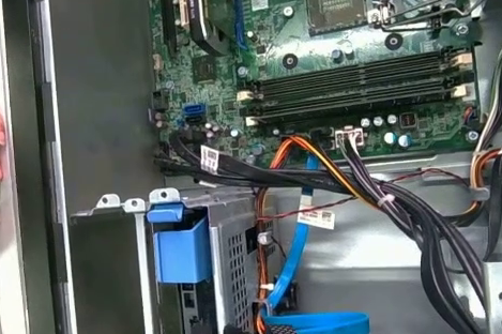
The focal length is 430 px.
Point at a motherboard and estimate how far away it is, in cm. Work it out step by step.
Pixel: (323, 30)
Endpoints: (152, 41), (477, 41)
Apparent size = 477 - 152 = 325 px
True size ≈ 25.2 cm
Depth = focal length × true size / apparent size = 430 × 25.2 / 325 = 33.3 cm
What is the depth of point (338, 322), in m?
0.199
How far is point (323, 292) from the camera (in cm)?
34.2
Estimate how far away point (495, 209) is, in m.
0.224
